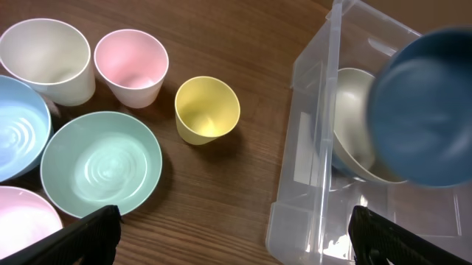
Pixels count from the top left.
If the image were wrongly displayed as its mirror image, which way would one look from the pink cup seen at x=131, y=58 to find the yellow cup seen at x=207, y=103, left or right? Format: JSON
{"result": "left"}
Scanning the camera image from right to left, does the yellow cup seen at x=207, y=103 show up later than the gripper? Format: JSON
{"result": "yes"}
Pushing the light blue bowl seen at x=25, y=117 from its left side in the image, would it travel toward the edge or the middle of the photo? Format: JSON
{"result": "the middle"}
